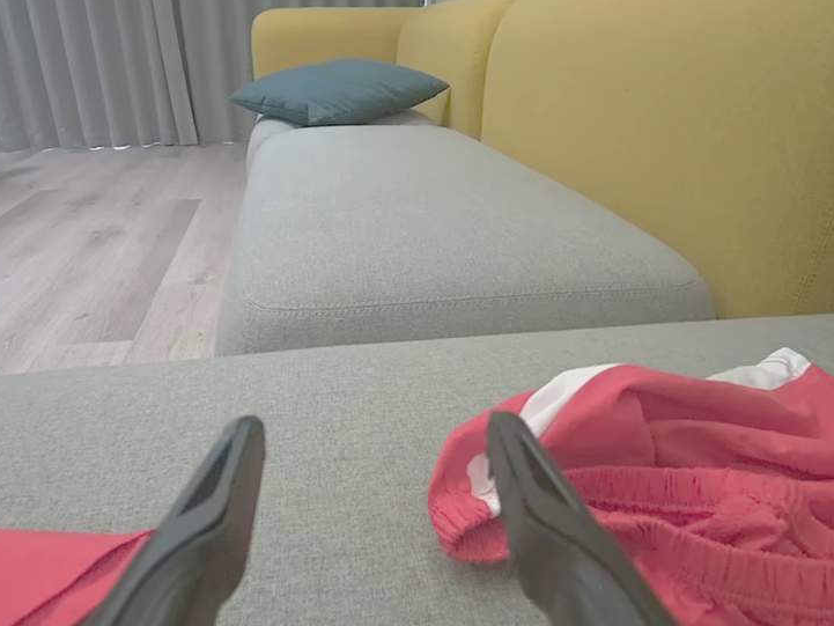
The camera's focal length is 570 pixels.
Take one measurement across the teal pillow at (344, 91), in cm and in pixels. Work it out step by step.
True size: about 65.5 cm
Endpoints: (231, 96), (446, 88)
Apparent size = sqrt((446 - 231)^2 + (96 - 88)^2) = 215 px
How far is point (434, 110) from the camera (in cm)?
179.0
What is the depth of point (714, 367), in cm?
36.6
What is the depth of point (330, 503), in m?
0.262
